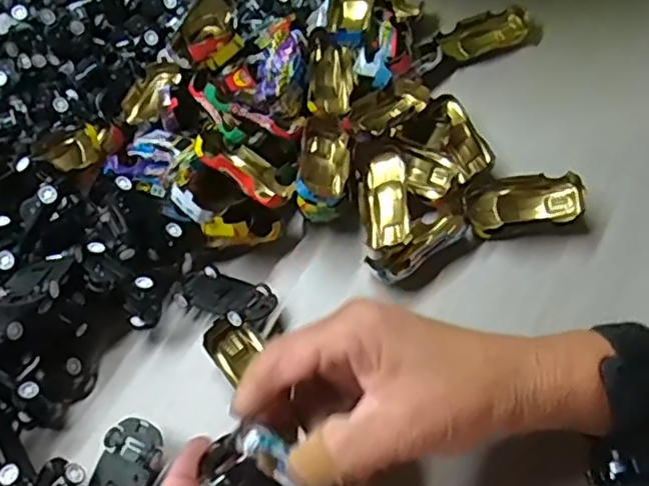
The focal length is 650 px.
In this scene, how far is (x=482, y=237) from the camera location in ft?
1.25

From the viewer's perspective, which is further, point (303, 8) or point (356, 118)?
point (303, 8)

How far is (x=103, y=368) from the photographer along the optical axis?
0.37 m

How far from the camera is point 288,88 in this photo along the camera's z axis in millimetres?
404

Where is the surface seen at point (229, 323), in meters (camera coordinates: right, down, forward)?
(-0.052, 0.044, 0.353)

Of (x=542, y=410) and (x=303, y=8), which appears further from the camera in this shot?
(x=303, y=8)

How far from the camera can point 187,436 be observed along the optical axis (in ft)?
1.13

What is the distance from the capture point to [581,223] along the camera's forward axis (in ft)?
1.23

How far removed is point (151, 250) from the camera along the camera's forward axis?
39.1 cm

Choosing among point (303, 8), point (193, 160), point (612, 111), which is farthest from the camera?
point (612, 111)

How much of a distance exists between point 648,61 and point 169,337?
62.0 cm

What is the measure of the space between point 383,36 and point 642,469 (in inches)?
11.56

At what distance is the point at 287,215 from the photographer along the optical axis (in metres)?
0.40

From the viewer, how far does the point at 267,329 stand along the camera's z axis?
1.225 feet

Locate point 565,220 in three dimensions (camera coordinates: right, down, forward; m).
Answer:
(0.137, -0.013, 0.368)

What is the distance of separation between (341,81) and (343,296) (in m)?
0.15

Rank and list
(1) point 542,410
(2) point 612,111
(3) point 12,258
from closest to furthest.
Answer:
(1) point 542,410
(3) point 12,258
(2) point 612,111

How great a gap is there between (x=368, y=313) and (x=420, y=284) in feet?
0.37

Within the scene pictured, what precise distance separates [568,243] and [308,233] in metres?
0.15

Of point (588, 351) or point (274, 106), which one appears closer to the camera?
point (588, 351)

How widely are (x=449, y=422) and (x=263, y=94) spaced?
24.0 centimetres

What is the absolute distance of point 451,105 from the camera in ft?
1.39

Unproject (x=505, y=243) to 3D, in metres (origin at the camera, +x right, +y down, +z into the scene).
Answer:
(0.105, 0.000, 0.377)
